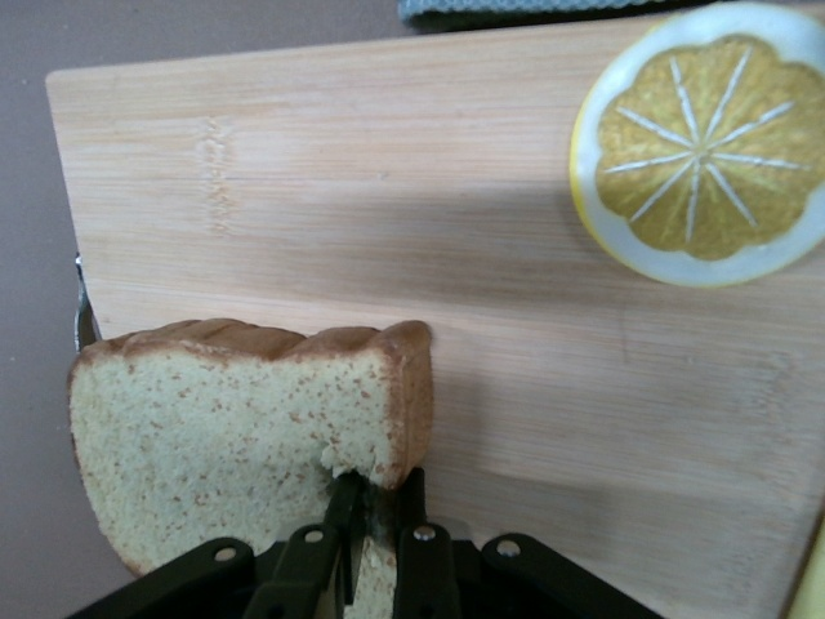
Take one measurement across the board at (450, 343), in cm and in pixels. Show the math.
Physical span ~ 14.2 cm
Edge pixels: (424, 36), (466, 523)
Span in pixels = sqrt((466 - 424)**2 + (523 - 36)**2) = 489 px
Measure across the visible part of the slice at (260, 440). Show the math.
Physical span ~ 7.0 cm
Edge pixels: (240, 322), (277, 532)
Span in pixels = sqrt((277 - 240)**2 + (532 - 322)**2) = 213 px
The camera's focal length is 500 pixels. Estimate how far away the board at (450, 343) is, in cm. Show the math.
Distance from the camera = focal length * physical span / span in pixels = 500 * 14.2 / 489 = 14.5 cm
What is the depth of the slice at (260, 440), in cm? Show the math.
Distance from the camera = focal length * physical span / span in pixels = 500 * 7.0 / 213 = 16.4 cm
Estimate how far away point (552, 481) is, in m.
0.145
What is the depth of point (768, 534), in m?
0.128
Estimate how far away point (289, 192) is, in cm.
15.0
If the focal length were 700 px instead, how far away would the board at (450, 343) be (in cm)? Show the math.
Distance from the camera = focal length * physical span / span in pixels = 700 * 14.2 / 489 = 20.3 cm
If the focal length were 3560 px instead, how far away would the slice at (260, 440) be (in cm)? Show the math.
Distance from the camera = focal length * physical span / span in pixels = 3560 * 7.0 / 213 = 117.0 cm
